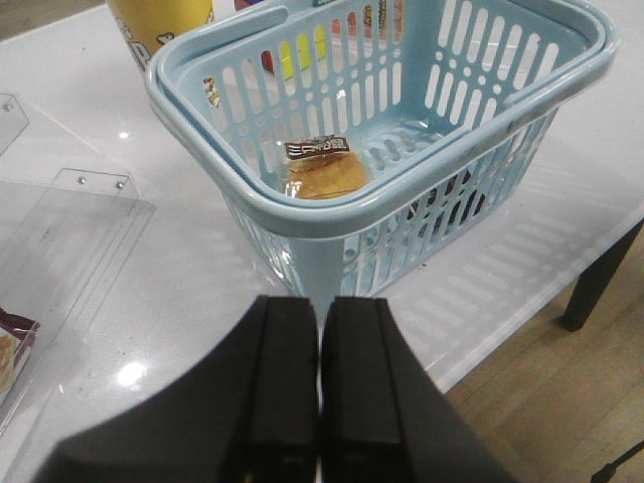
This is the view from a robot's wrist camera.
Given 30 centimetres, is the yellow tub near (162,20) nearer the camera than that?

nope

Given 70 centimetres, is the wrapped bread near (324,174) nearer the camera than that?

yep

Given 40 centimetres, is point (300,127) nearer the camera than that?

nope

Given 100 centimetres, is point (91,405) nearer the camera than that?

yep

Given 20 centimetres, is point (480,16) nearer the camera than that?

nope

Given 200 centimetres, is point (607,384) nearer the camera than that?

yep

